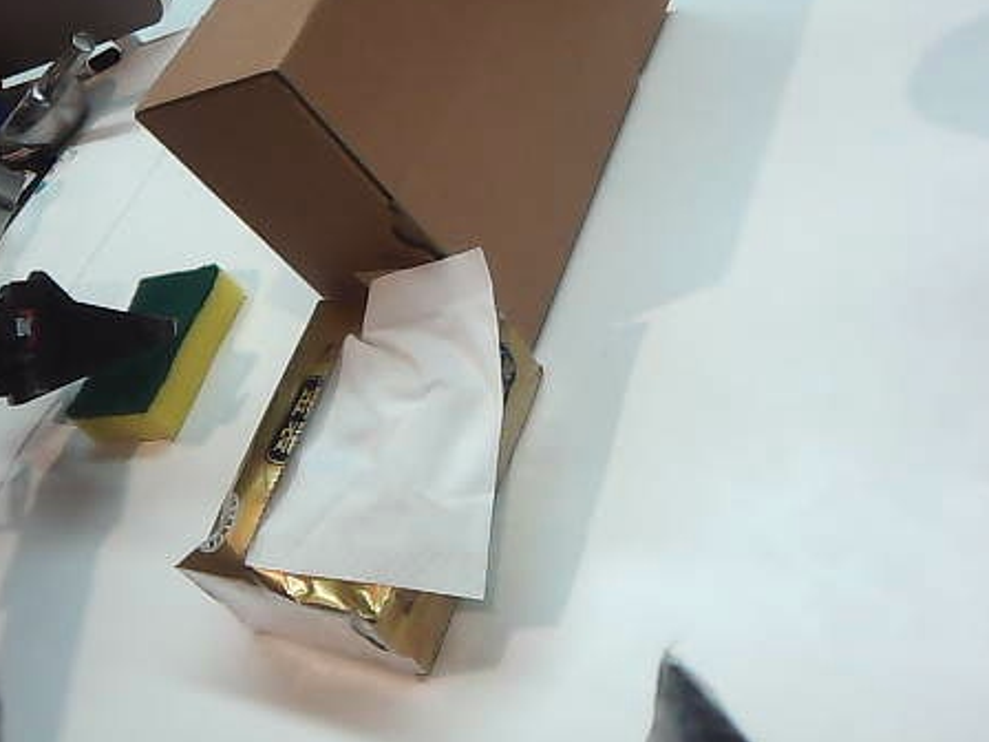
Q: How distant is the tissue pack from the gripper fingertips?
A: ~10.4 inches
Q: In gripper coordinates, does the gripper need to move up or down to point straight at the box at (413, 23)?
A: down
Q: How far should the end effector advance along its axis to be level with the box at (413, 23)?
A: ~12.5 inches
